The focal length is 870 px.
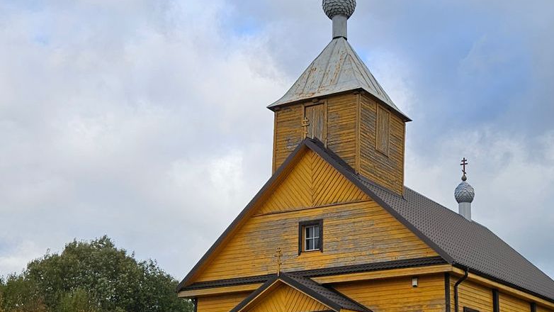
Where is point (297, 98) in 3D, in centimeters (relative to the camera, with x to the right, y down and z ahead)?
(66, -170, 2628)

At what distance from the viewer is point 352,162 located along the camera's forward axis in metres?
24.8

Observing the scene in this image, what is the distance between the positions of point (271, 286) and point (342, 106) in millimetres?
6552

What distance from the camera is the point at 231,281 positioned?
24.3 meters

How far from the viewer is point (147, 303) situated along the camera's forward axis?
50581 millimetres

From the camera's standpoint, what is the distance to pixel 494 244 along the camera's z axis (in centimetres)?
3097

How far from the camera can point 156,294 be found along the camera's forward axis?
5055cm

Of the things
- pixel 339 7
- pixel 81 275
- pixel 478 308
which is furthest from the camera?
pixel 81 275

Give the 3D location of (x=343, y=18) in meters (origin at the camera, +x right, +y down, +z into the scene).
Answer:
(2.23, -4.52, 29.06)

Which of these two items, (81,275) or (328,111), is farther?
(81,275)

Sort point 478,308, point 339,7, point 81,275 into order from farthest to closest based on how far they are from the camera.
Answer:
point 81,275 > point 339,7 > point 478,308

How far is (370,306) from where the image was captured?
21.8 meters

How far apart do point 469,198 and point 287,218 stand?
43.7 feet

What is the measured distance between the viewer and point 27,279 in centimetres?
5169

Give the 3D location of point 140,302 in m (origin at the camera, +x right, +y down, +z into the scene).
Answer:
(-7.63, 8.34, 50.42)

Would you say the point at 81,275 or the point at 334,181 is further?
the point at 81,275

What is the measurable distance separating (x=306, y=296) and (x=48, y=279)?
112 ft

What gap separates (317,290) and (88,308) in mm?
27649

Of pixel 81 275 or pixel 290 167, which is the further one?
pixel 81 275

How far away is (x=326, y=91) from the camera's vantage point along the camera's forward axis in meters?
25.8

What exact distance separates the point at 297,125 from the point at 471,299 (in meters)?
7.69

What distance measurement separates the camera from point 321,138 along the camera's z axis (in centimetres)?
2561

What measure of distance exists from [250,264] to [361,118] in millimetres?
5253
